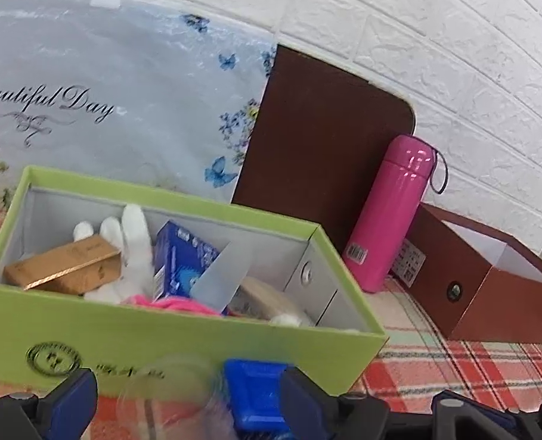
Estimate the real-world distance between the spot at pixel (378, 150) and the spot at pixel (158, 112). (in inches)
My estimate is 10.9 inches.
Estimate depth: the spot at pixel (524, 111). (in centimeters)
I'd say 63.6 centimeters.
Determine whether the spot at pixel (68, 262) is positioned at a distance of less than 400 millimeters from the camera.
Yes.
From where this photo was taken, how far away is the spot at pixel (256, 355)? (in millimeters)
It's about 281 millimeters away.
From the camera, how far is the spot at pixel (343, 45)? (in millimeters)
That's 505 millimeters.
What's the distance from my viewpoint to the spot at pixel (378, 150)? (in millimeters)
The depth is 558 millimeters.
